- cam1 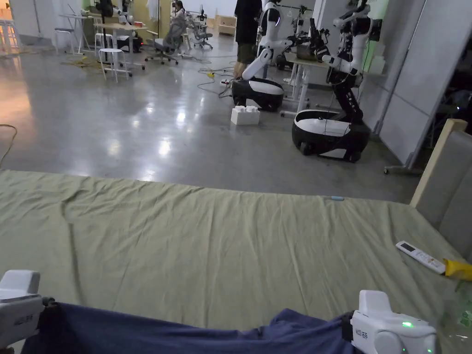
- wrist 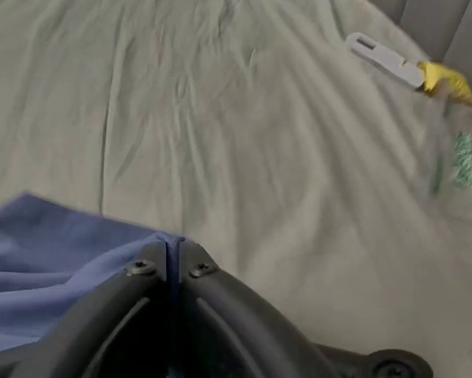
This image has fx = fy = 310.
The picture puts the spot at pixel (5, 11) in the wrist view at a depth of 14.6 inches.
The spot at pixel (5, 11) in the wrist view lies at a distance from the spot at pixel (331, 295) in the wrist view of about 24.2 inches.
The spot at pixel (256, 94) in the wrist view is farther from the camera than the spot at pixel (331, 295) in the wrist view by 4.7 inches.
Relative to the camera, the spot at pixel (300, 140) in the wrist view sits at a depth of 13.3 inches.
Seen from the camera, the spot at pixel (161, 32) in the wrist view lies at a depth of 16.0 inches.
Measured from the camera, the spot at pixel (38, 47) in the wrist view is 13.1 inches away.
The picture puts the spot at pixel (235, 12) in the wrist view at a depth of 19.5 inches.
